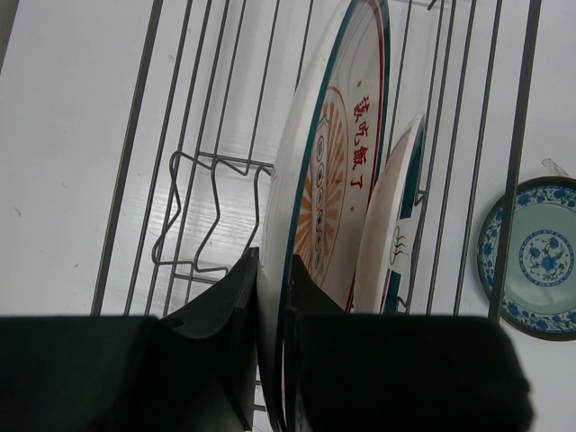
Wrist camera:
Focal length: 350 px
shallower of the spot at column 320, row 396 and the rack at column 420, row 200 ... the spot at column 320, row 396
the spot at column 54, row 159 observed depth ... 327 mm
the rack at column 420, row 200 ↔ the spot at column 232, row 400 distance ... 301 mm
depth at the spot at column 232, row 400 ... 71 mm
